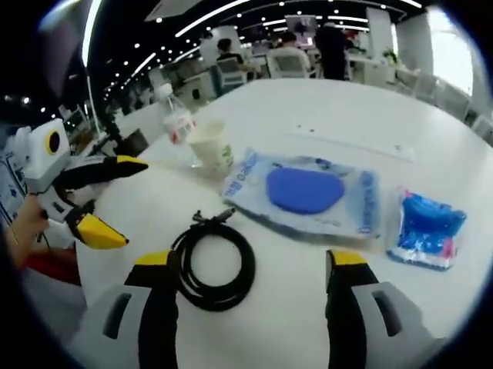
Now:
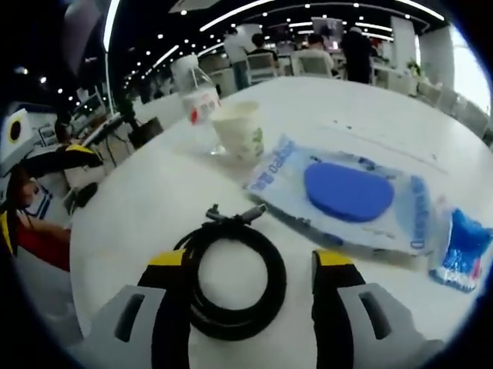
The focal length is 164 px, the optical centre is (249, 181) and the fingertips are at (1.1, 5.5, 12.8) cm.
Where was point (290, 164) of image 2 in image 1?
[254, 172]
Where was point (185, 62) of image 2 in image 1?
[162, 91]
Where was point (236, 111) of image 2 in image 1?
[207, 133]
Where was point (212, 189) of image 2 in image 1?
[194, 198]
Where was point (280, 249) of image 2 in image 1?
[249, 239]
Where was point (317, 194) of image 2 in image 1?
[276, 195]
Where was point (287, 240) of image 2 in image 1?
[254, 232]
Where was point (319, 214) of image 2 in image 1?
[277, 210]
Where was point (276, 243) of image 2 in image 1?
[246, 235]
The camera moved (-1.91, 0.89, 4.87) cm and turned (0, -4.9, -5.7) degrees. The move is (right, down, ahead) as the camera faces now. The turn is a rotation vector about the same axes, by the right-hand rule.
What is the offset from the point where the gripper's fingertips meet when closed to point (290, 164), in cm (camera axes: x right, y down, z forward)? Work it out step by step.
In image 1: (254, 172)
Lens distortion: small
With the camera's turn undone = (254, 172) rotated by (0, 4.9, 5.7) degrees = (269, 173)
Parallax in x = 269 − 290 = -21 px
Pixels from centre = 269 − 249 = 20 px
Depth = (focal length × move right − pixels from centre × move ahead) / parallax = (164 × (-1.91) − 20 × 4.87) / (-21) = (-313.24 − 97.4) / (-21) = -410.64 / (-21) = 19.6 cm
Right of the camera = (x − centre x) × depth / focal length = (290 − 249) × 19.6 / 164 = 4.9 cm
Down from the camera = (y − centre y) × depth / focal length = (164 − 181) × 19.6 / 164 = -2.0 cm
Offset = (right, down, depth) − fingertips = (4.9, -2.0, 19.6) − (1.1, 5.5, 12.8) = (3.8, -7.5, 6.8) cm
Is that point where the fingertips would close? no
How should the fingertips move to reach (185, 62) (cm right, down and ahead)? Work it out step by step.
In image 1: (162, 91)
Lens distortion: too large to triangulate
Depth by eye ≈ 18.1 cm
Right of the camera ≈ -9.6 cm
Down from the camera ≈ -17.6 cm
Offset = (right, down, depth) − fingertips = (-9.6, -17.6, 18.1) − (1.1, 5.5, 12.8) = (-10.7, -23.1, 5.3) cm
Is that point where the fingertips would close? no
